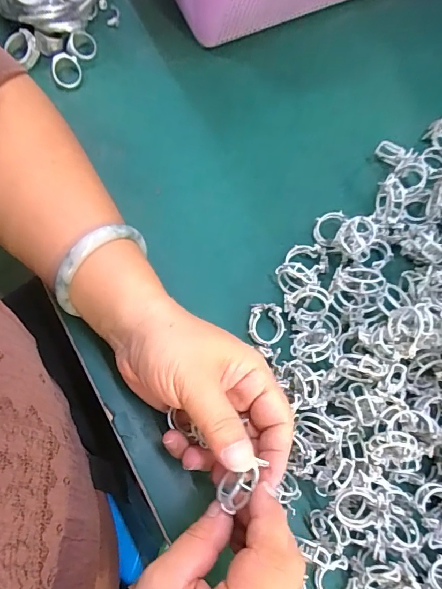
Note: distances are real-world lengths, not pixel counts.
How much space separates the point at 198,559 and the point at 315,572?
113mm

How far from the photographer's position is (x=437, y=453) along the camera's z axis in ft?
0.957

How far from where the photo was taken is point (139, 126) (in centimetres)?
38.1

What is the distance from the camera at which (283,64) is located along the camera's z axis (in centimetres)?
42.7

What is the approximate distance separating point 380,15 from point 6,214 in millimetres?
388

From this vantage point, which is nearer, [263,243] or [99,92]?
[263,243]

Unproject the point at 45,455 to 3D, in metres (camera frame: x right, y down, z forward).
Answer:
(-0.091, 0.084, 0.192)

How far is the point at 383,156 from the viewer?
39.1 cm

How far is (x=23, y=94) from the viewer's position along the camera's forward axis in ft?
0.901

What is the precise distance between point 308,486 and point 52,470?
17.4 centimetres

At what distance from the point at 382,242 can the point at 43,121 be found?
253mm

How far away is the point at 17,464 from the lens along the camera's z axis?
17.2 centimetres

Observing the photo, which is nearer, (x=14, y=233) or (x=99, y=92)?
(x=14, y=233)

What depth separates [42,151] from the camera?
0.266 metres

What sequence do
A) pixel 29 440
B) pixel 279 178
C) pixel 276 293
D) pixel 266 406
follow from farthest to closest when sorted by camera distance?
pixel 279 178 → pixel 276 293 → pixel 266 406 → pixel 29 440

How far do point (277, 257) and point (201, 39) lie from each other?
0.200 m

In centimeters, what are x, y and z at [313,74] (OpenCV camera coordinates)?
(7.0, -17.1, 42.4)

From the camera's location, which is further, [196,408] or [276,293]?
[276,293]

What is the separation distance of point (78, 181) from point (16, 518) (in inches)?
7.81

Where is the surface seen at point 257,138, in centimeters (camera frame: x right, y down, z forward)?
(2.3, -11.5, 38.8)

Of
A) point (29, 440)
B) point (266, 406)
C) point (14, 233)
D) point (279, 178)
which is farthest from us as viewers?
point (279, 178)

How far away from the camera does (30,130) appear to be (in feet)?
0.878

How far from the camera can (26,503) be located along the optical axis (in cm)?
17.1
